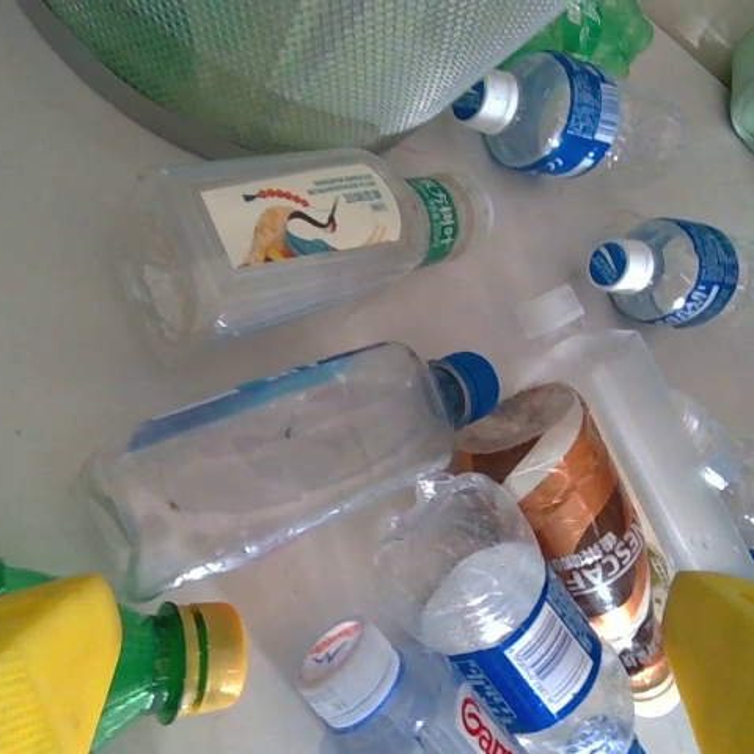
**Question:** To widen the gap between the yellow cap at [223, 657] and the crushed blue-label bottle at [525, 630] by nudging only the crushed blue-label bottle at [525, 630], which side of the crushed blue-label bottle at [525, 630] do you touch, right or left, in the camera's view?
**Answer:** Left

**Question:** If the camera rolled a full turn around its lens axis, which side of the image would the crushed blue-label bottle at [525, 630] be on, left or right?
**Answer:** Right

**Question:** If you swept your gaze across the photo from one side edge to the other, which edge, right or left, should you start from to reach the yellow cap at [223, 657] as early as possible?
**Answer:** Left

